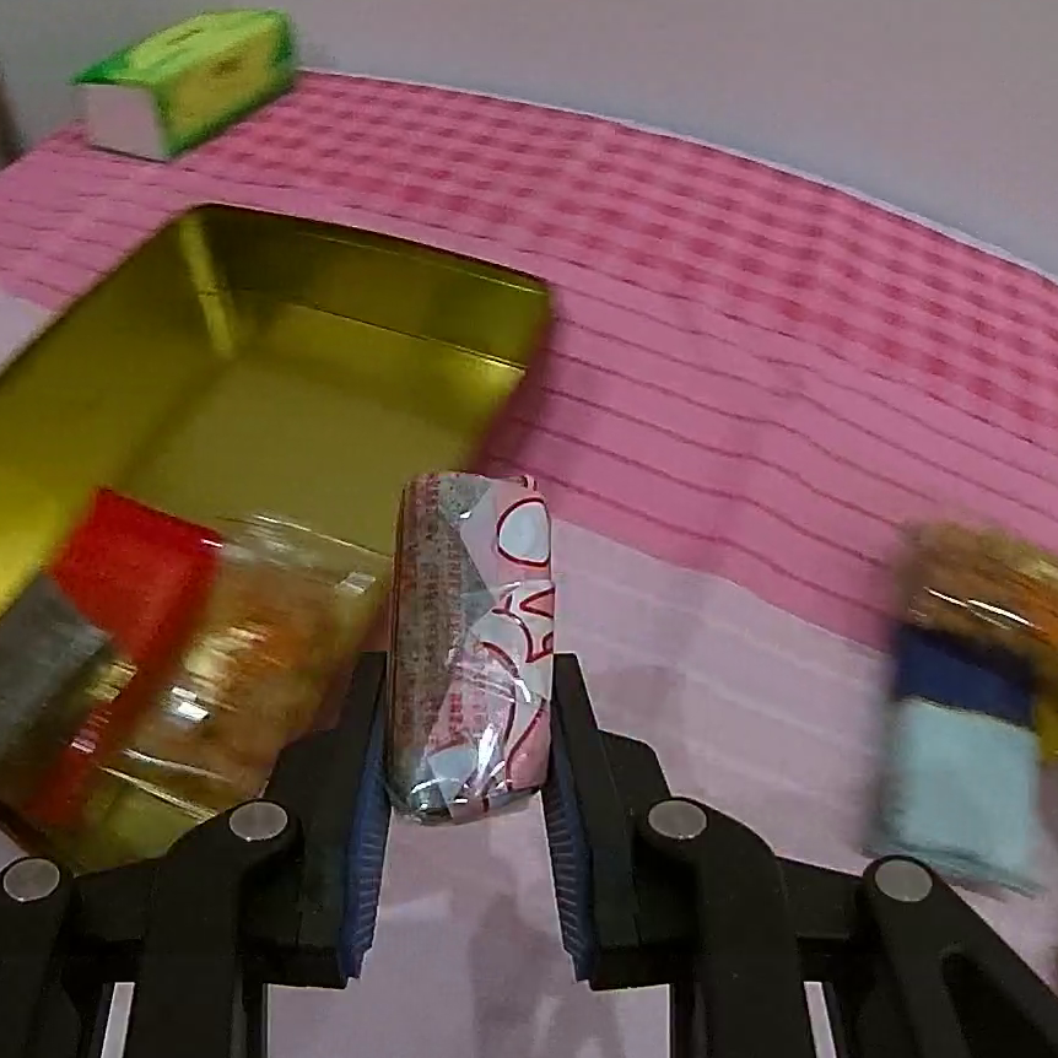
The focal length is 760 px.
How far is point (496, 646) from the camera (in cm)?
9.8
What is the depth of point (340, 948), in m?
0.062
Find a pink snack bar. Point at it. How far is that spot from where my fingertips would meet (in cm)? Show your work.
Where the fingertips would meet: at (470, 693), depth ≈ 12.9 cm
Pink snack bar: at (470, 643), depth ≈ 9.8 cm
Ahead = object depth - fingertip depth = 9.8 - 12.9 = -3.1 cm
Right of the fingertips ≈ 0.0 cm
Down from the fingertips ≈ -1.6 cm
Total distance = sqrt(ahead^2 + right^2 + down^2) = sqrt((-3.1)^2 + 0.0^2 + (-1.6)^2) = 3.5 cm
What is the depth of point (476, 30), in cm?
43.3
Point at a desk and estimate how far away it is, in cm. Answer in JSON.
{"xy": [838, 409], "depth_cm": 27.8}
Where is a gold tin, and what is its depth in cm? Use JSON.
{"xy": [273, 336], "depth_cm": 30.8}
